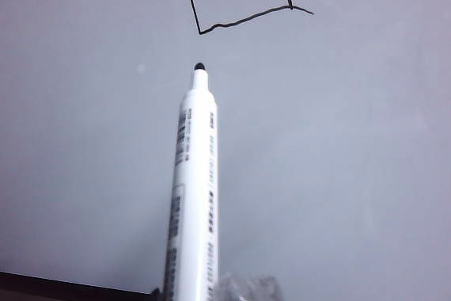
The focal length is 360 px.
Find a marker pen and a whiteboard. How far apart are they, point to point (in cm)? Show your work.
Marker pen: pixel (191, 276), depth ≈ 9.2 cm
Whiteboard: pixel (346, 100), depth ≈ 35.5 cm
Gap in the image plane ≈ 15.4 cm
Depth gap = 35.5 − 9.2 = 26.3 cm
Straight-line distance = √(gap in the image plane² + depth gap²) = √(15.4² + 26.3²) = 30.5 cm
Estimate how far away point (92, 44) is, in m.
0.419
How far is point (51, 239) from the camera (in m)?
0.640
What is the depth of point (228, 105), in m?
0.400
